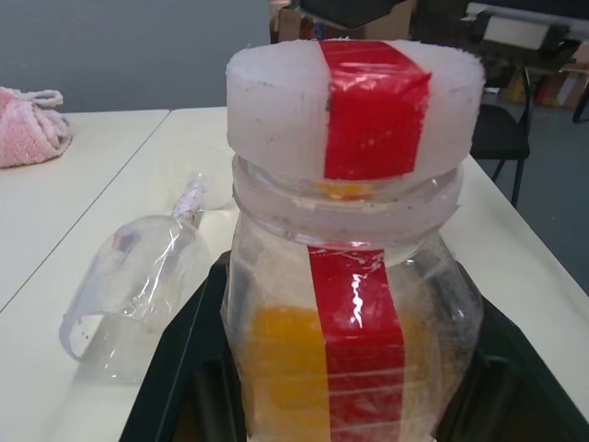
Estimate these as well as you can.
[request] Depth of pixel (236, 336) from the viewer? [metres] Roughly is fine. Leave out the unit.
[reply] 0.06
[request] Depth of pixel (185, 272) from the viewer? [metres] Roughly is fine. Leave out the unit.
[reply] 0.23
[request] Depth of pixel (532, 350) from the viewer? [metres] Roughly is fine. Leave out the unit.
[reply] 0.06
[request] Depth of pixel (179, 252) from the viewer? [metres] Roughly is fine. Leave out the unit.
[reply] 0.22
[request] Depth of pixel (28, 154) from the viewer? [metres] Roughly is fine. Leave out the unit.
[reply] 0.42
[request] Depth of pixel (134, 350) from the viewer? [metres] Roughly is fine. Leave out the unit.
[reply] 0.22
